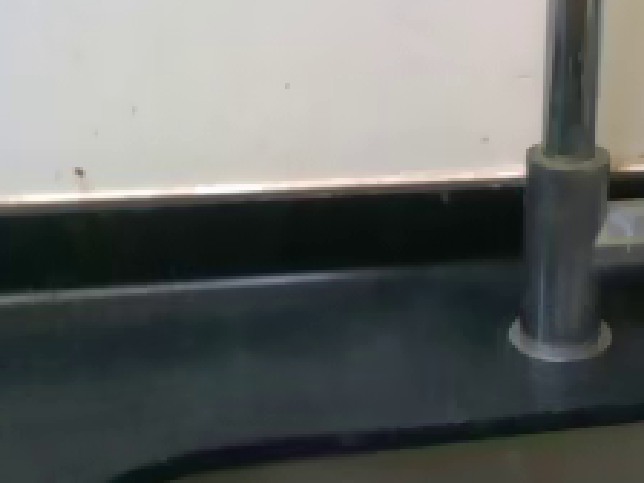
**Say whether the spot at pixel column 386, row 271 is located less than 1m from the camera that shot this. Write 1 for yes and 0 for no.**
1

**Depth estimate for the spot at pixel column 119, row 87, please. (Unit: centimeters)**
49.7cm

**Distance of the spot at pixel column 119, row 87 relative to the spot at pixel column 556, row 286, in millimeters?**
236mm

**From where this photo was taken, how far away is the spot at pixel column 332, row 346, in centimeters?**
45.4cm

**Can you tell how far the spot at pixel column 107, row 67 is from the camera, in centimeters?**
49.4cm

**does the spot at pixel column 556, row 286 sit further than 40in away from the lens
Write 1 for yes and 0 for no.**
0

